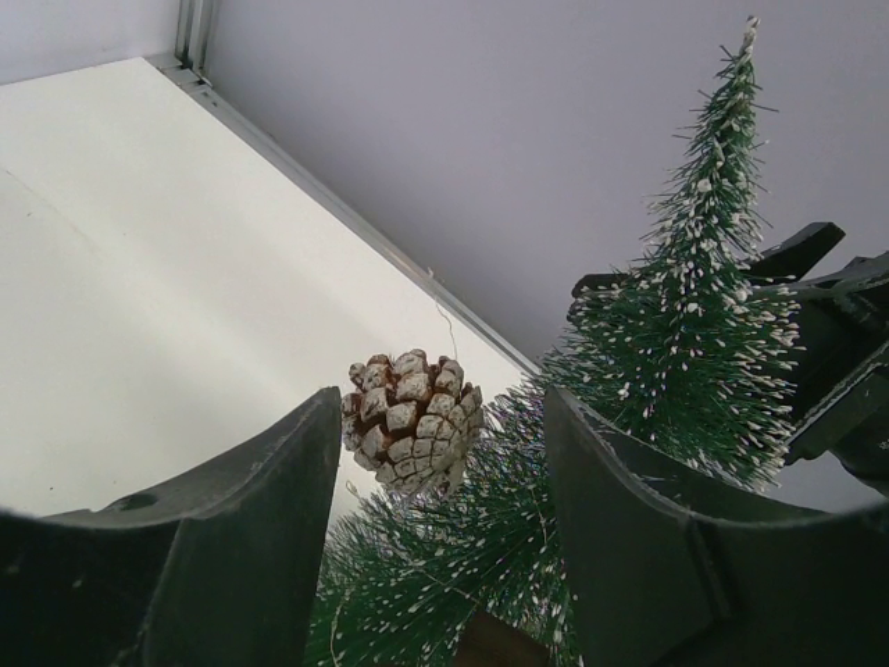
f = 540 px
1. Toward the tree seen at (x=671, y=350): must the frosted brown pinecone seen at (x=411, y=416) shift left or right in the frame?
right
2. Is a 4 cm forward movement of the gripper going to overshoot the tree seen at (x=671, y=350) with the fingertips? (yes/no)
yes
